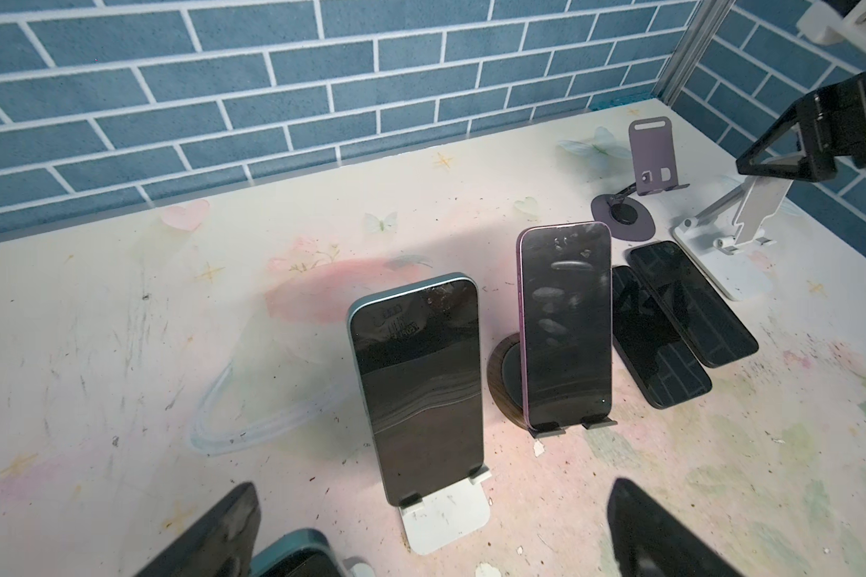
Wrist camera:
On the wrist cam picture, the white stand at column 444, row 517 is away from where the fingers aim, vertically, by 7 in down.
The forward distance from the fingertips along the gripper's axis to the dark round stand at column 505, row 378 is 7 in.
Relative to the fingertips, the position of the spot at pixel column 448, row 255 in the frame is higher.
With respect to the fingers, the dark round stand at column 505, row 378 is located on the right.
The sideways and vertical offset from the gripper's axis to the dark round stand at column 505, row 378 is 3 in right and 5 in down.
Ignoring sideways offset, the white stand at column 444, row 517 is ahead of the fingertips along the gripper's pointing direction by 4 in.
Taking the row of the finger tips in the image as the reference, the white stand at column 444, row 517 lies below it.
